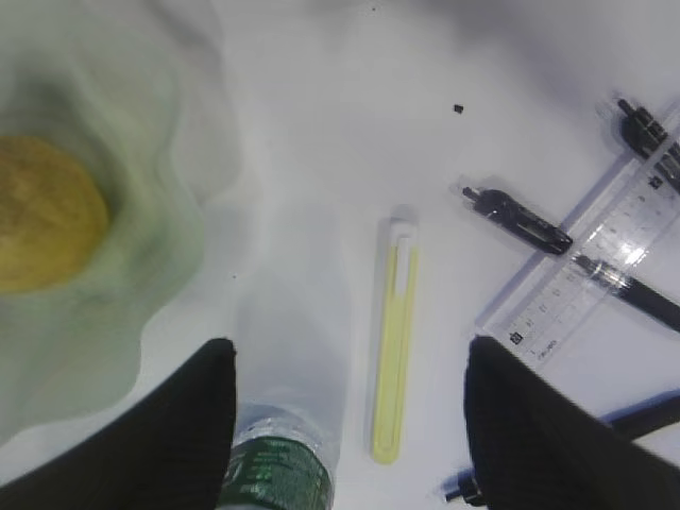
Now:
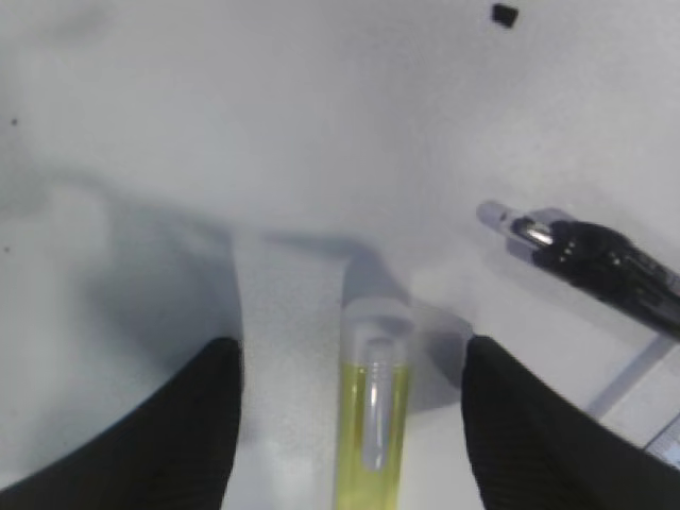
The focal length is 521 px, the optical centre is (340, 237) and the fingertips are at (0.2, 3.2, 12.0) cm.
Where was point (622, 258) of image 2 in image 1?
[506, 202]
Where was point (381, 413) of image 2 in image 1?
[404, 267]
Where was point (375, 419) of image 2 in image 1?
[402, 269]
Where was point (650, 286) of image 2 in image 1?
[520, 216]
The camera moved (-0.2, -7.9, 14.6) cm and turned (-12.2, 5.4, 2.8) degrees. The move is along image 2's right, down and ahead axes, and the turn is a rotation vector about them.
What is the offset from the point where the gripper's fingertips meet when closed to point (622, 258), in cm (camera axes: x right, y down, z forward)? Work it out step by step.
Same point in image 1: (506, 202)
Lens distortion: small
With the camera's turn undone = (506, 202) rotated by (12.2, -5.4, -2.8) degrees = (454, 82)
Parallax in y = 82 - 258 = -176 px
Pixels from centre = 82 - 237 = -155 px
Depth = (focal length * move down - pixels from centre * move ahead) / parallax = (521 * (-7.9) - (-155) * 14.6) / (-176) = (-4115.9 - (-2263)) / (-176) = -1852.9 / (-176) = 10.5 cm
Right of the camera = (x - centre x) * depth / focal length = (622 - 340) * 10.5 / 521 = 5.7 cm
Down from the camera = (y - centre y) * depth / focal length = (258 - 237) * 10.5 / 521 = 0.4 cm
From the fingertips = (right, down, depth) - fingertips = (5.7, 0.4, 10.5) - (0.2, 3.2, 12.0) = (5.5, -2.8, -1.5) cm
If I closed now, would that point be between the fingertips? no
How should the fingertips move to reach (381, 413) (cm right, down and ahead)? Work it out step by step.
Same point in image 1: (404, 267)
Lens distortion: small
With the camera's turn undone = (404, 267) rotated by (12.2, -5.4, -2.8) degrees = (354, 154)
Parallax in y = 154 - 413 = -259 px
Pixels from centre = 154 - 237 = -83 px
Depth = (focal length * move down - pixels from centre * move ahead) / parallax = (521 * (-7.9) - (-83) * 14.6) / (-259) = (-4115.9 - (-1211.8)) / (-259) = -2904.1 / (-259) = 11.2 cm
Right of the camera = (x - centre x) * depth / focal length = (381 - 340) * 11.2 / 521 = 0.9 cm
Down from the camera = (y - centre y) * depth / focal length = (413 - 237) * 11.2 / 521 = 3.8 cm
From the fingertips = (right, down, depth) - fingertips = (0.9, 3.8, 11.2) - (0.2, 3.2, 12.0) = (0.7, 0.6, -0.8) cm
If I closed now, would that point be between the fingertips? yes
